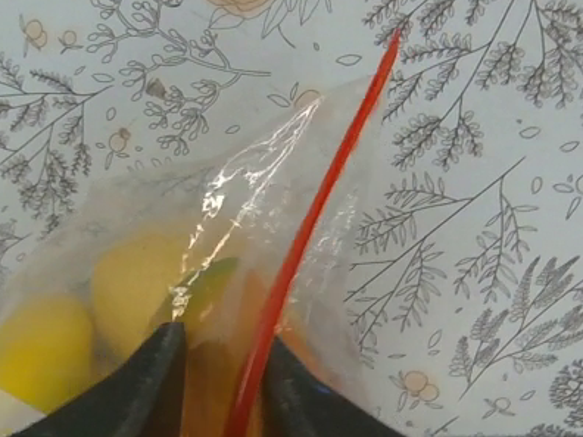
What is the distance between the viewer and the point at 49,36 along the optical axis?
27.6cm

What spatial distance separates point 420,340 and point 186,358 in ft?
0.475

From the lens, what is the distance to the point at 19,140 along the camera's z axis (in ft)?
0.941

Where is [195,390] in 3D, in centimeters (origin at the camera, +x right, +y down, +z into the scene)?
(-2.4, 4.4, 14.2)

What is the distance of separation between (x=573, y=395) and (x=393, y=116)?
0.451 feet

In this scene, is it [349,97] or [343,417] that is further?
[349,97]

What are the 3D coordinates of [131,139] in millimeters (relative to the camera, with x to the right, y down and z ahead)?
(-77, -38, 274)

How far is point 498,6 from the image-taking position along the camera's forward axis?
0.236 meters

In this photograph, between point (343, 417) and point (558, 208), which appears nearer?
point (343, 417)

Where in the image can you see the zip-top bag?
(125, 271)

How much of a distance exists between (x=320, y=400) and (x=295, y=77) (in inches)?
7.29

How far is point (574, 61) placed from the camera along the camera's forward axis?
0.233 meters

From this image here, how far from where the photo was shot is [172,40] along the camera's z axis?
26.4 cm

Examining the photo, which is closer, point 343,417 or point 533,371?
point 343,417

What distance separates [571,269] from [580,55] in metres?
0.082

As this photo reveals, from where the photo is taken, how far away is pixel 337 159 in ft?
0.818

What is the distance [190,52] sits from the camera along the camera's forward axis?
263 millimetres

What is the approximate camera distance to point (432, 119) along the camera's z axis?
24.6 centimetres
